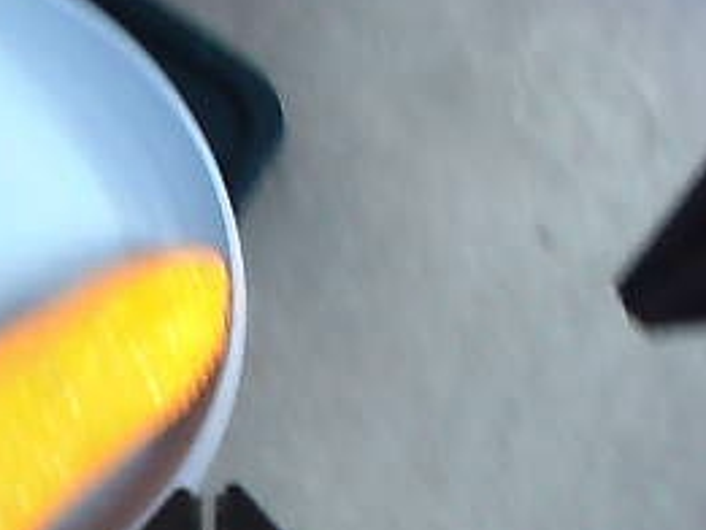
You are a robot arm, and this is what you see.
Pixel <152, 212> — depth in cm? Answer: 36.8 cm
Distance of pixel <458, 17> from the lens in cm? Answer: 47.8 cm
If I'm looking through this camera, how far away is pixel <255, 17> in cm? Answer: 43.8 cm
